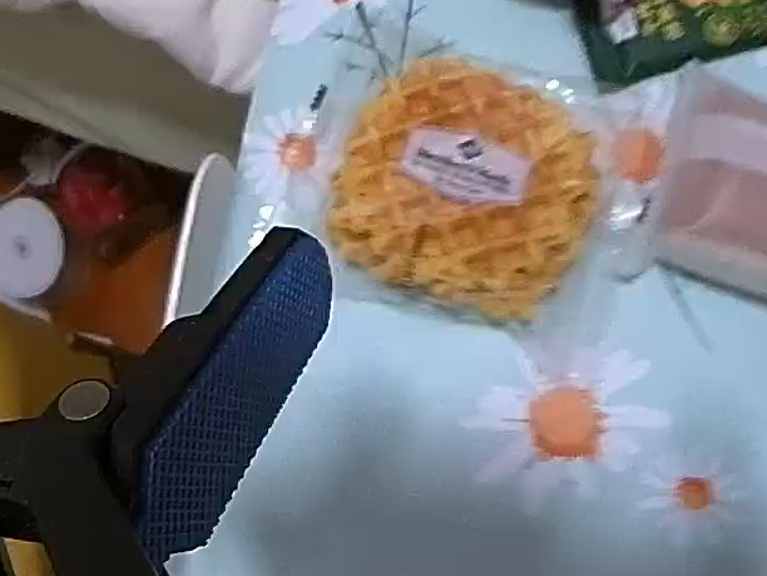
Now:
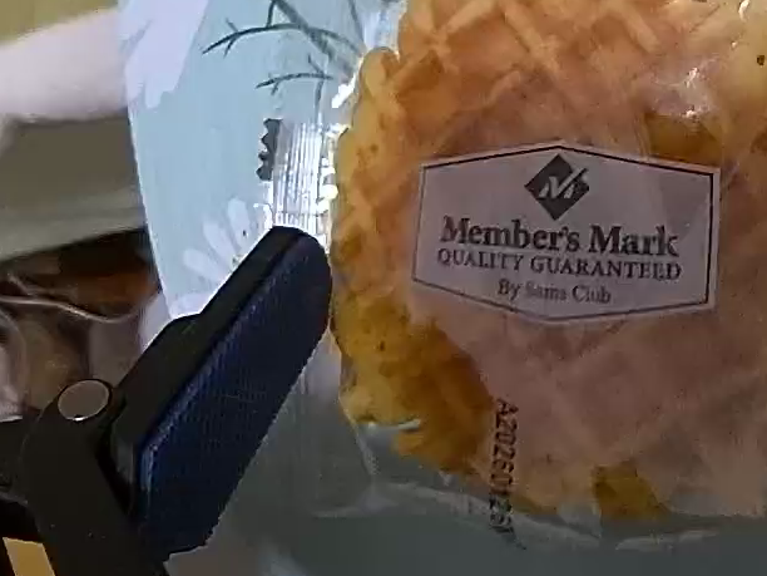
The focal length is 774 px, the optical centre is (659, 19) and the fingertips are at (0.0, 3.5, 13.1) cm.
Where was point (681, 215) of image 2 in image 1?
[515, 174]
